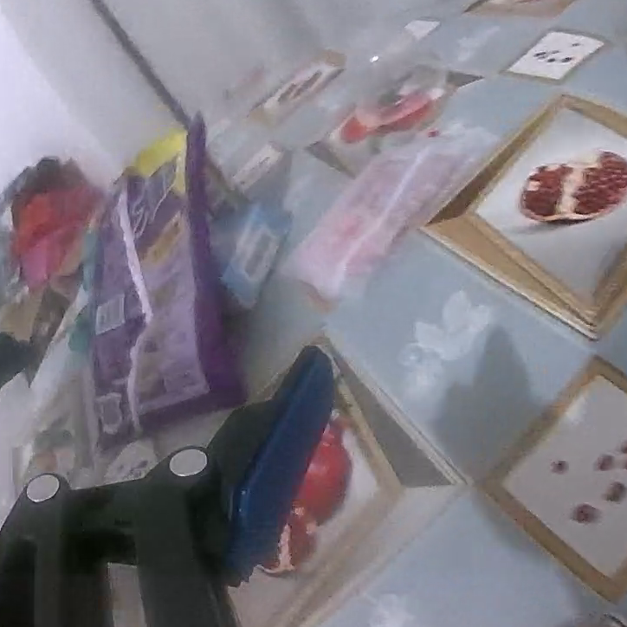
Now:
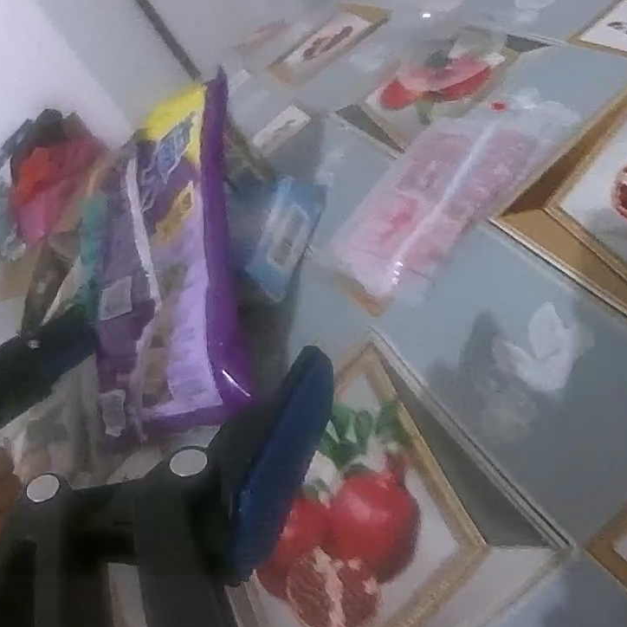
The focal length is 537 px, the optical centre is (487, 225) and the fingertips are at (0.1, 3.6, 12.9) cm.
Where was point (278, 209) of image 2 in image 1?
[248, 229]
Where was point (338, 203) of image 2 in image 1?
[301, 223]
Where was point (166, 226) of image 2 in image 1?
[156, 250]
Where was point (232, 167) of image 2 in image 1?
[212, 198]
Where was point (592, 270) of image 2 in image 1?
[498, 262]
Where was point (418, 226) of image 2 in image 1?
[362, 236]
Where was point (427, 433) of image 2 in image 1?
[361, 400]
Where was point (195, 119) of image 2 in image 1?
[180, 158]
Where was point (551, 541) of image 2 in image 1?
[452, 480]
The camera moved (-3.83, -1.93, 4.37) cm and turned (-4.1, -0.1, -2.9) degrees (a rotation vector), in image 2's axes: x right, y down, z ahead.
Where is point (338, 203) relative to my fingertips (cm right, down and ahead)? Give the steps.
Same point in image 1: (301, 223)
Lens distortion: too large to triangulate
Depth by eye ≈ 31.6 cm
Right of the camera ≈ -9.0 cm
Down from the camera ≈ -1.3 cm
From the fingertips = (right, down, depth) − fingertips = (-9.0, -1.3, 31.6) − (0.1, 3.6, 12.9) = (-9.1, -4.9, 18.7) cm
Between the fingers? no
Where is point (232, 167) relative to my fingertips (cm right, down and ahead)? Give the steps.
Same point in image 1: (212, 198)
Lens distortion: noticeable, but triangulation still works here
Corrected for the turn = (212, 198) rotated by (4.1, 0.1, 2.9) degrees = (214, 145)
Parallax in y = 145 − 167 = -22 px
Pixels from centre = 145 − 225 = -80 px
Depth = (focal length × move down − pixels from centre × move ahead) ÷ parallax = (537 × (-1.93) − (-80) × 4.37) ÷ (-22) = (-1036.41 − (-349.6)) ÷ (-22) = -686.81 ÷ (-22) = 31.2 cm
Right of the camera ≈ -16.2 cm
Down from the camera ≈ -3.7 cm
From the fingertips = (right, down, depth) − fingertips = (-16.2, -3.7, 31.2) − (0.1, 3.6, 12.9) = (-16.3, -7.3, 18.3) cm
Between the fingers? no
